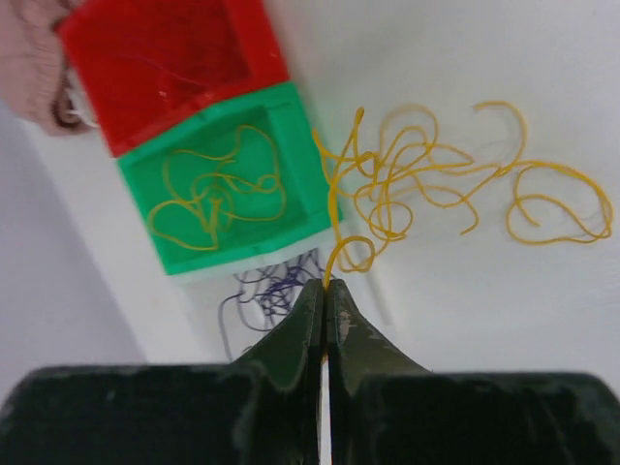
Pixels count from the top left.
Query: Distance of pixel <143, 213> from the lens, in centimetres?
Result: I'd say 40.1 cm.
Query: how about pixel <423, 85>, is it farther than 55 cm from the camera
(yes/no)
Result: no
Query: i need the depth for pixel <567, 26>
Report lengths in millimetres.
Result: It's 253 mm away.
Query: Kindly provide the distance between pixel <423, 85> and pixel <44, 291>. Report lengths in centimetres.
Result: 56.0 cm or so.
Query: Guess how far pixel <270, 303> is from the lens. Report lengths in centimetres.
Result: I'd estimate 45.0 cm.
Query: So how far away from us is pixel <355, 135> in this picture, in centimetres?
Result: Somewhere near 35.0 cm.
